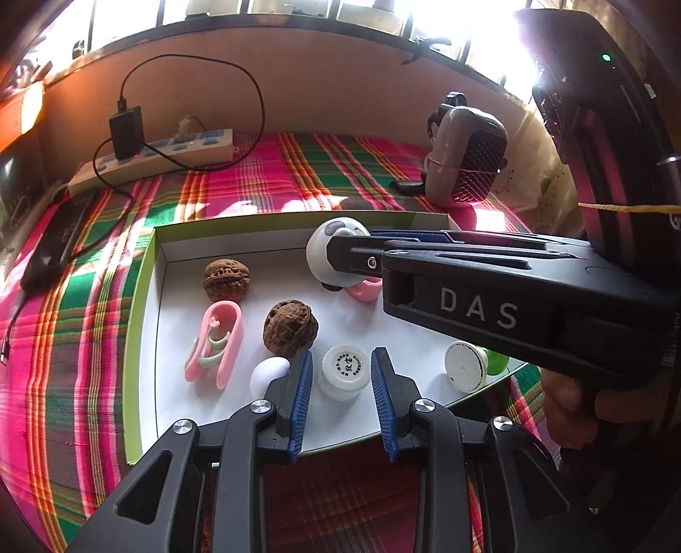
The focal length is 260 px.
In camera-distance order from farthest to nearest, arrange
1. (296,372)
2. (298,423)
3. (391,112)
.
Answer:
(391,112) → (296,372) → (298,423)

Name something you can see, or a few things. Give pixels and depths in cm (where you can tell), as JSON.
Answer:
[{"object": "toy", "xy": [324, 255], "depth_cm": 14.6}, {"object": "white egg", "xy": [269, 372]}, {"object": "power strip", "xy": [160, 161], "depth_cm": 24.0}, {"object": "white bottle cap", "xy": [344, 374], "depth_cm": 10.7}, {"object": "pink holder", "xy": [217, 345], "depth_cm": 12.6}, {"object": "grey heater", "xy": [466, 158], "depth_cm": 23.7}]

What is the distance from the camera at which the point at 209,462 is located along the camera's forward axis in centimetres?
6.3

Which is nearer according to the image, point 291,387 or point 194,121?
point 291,387

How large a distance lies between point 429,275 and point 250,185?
24.9cm

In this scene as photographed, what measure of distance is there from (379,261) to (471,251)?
0.040 meters

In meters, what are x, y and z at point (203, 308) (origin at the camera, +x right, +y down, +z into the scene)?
(-0.088, 0.012, 0.151)

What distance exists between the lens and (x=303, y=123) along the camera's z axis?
386 millimetres

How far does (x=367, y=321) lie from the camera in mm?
171

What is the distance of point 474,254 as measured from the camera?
64mm

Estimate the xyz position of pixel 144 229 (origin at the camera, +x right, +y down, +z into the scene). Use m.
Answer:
(-0.179, -0.055, 0.186)

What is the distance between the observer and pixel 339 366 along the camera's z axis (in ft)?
0.359

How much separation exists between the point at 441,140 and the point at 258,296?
0.247m

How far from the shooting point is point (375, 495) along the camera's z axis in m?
0.104

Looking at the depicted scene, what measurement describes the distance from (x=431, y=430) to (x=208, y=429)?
71 mm

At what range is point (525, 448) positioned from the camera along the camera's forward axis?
51 millimetres

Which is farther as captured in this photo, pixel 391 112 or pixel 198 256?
pixel 391 112

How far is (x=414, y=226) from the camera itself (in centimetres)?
21.7
